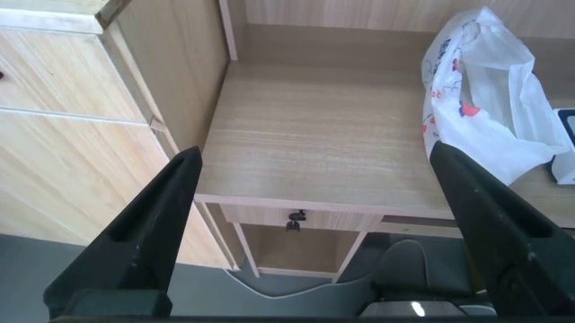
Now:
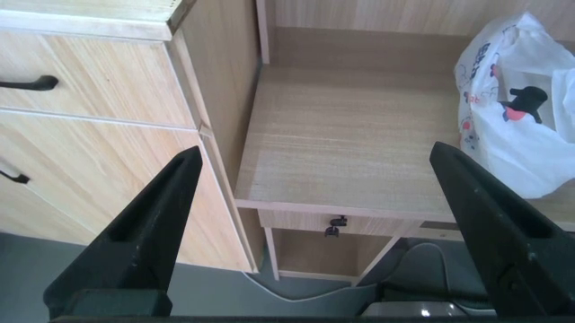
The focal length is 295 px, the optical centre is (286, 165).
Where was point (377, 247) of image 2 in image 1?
[350, 242]
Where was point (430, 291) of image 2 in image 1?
[413, 288]
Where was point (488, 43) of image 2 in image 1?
[449, 39]
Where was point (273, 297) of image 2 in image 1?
[254, 294]
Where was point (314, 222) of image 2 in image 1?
[276, 217]
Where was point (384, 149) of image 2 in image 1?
[345, 144]
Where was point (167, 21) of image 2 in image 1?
[96, 15]
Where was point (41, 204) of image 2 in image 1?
[14, 201]
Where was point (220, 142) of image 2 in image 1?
[179, 137]
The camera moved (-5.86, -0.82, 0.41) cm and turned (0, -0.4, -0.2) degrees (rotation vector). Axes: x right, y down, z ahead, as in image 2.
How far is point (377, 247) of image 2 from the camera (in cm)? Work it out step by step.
Match in image 1: (350, 242)
Lens distortion: small
With the camera's turn undone = (350, 242) rotated by (0, 0.4, 0.2) degrees = (352, 242)
Shift in x = 352 − 377 = -25 px
Pixels from centre = 352 − 286 = 66 px
Depth = (focal length × move right − pixels from centre × move ahead) / shift = (295 × (-5.86) − 66 × 0.41) / (-25) = (-1728.7 − 27.06) / (-25) = -1755.76 / (-25) = 70.2 cm
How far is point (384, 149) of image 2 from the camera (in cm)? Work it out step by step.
Match in image 1: (345, 144)
Lens distortion: small
With the camera's turn undone = (345, 144) rotated by (0, 0.4, 0.2) degrees = (347, 144)
Shift in x = 347 − 384 = -37 px
Pixels from centre = 347 − 286 = 61 px
Depth = (focal length × move right − pixels from centre × move ahead) / shift = (295 × (-5.86) − 61 × 0.41) / (-37) = (-1728.7 − 25.01) / (-37) = -1753.71 / (-37) = 47.4 cm
